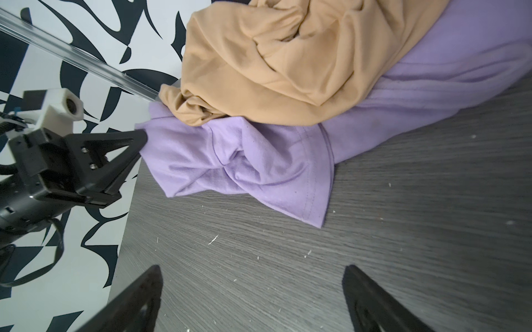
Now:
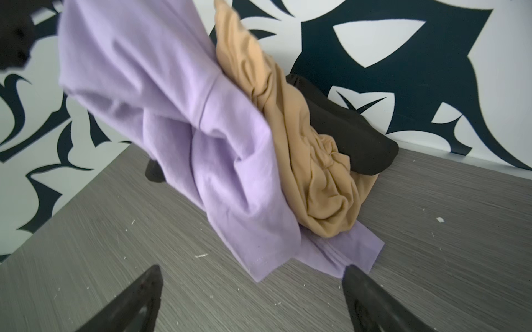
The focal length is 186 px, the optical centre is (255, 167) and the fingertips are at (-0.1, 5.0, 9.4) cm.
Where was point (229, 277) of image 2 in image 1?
[244, 249]
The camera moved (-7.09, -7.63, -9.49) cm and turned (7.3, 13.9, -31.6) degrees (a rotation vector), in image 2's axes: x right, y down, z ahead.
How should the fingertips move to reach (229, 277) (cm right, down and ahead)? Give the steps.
Match in image 1: (244, 249)
Lens distortion: small
With the camera's turn undone = (244, 249) rotated by (-7.3, -13.9, 31.6) degrees = (141, 251)
Shift in x = 141 - 229 = -88 px
Pixels from centre = 141 - 255 = -114 px
Depth = (focal length * move right - pixels from centre * move ahead) / shift = (186 * (-7.09) - (-114) * (-9.49)) / (-88) = (-1318.74 - 1081.86) / (-88) = -2400.6 / (-88) = 27.3 cm
Right of the camera ~ -3.8 cm
Down from the camera ~ 15.1 cm
From the fingertips = (right, down, depth) - fingertips = (-3.8, 15.1, 27.3) - (-0.1, 5.0, 9.4) = (-3.7, 10.1, 17.9) cm
Between the fingers? no
